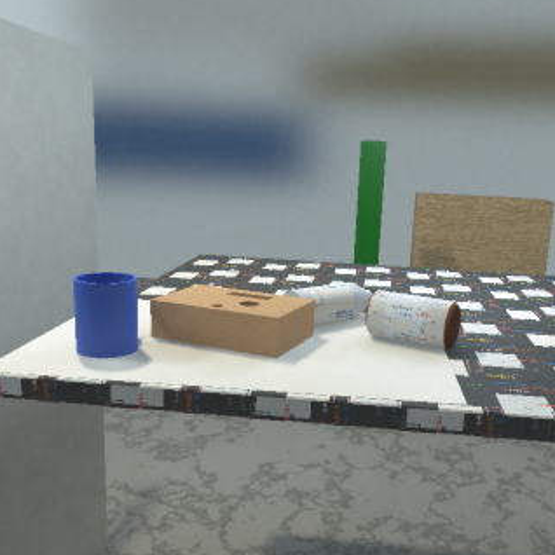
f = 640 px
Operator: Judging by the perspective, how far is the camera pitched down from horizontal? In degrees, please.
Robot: 11
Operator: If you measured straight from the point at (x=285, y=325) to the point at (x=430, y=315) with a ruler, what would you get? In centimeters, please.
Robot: 20
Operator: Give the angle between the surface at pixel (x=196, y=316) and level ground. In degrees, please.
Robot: 89
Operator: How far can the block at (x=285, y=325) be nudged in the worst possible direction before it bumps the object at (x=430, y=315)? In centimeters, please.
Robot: 7
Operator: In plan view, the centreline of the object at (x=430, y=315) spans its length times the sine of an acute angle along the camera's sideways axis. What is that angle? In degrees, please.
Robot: 58
